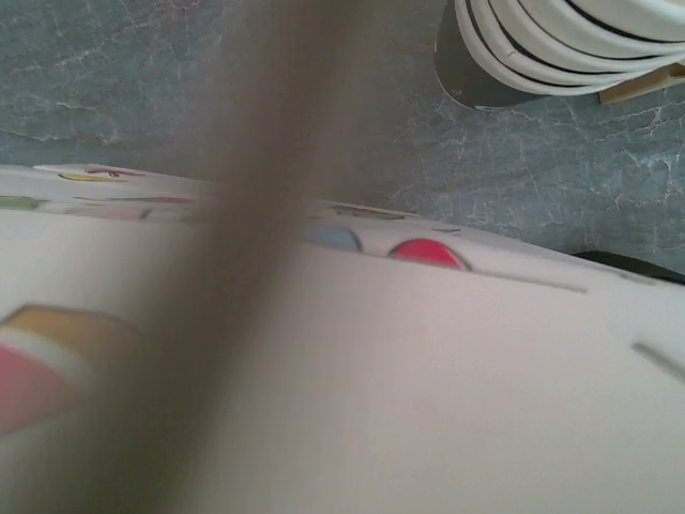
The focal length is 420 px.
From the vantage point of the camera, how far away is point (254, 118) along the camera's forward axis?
0.864 ft

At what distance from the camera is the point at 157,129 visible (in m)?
0.265

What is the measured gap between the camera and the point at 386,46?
257 mm

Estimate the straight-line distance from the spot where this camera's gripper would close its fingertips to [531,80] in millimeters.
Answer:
134

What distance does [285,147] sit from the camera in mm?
265

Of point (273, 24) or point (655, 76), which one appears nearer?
point (655, 76)

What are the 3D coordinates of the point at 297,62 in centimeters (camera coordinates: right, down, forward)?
(-3.1, -11.8, 25.8)

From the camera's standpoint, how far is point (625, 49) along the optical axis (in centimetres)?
11.2

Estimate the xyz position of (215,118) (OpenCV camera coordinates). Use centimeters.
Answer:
(-8.3, -8.5, 26.4)

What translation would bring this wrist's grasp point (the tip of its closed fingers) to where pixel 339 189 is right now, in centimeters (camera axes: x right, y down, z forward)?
(-0.5, -7.7, 17.6)

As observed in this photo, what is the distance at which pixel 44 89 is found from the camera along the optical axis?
0.262m

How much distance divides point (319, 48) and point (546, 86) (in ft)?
0.500

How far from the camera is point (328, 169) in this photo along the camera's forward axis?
0.268 meters

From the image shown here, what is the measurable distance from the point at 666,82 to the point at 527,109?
0.231 feet

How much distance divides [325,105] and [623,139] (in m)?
0.190

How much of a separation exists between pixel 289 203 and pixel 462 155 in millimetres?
114

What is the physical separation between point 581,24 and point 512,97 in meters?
0.089

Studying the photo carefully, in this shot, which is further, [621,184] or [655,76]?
[621,184]

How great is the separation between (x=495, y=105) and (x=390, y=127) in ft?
0.221

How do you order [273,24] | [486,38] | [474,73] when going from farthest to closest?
[273,24], [474,73], [486,38]

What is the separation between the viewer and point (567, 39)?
0.119 m

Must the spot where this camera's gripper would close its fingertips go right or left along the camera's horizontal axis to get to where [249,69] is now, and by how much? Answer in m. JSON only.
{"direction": "left", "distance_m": 0.061}

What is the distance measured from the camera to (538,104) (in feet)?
0.855

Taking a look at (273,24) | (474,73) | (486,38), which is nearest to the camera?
(486,38)

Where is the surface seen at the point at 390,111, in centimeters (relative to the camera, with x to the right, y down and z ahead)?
(2.7, -8.9, 26.2)

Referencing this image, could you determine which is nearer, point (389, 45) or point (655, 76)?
point (655, 76)
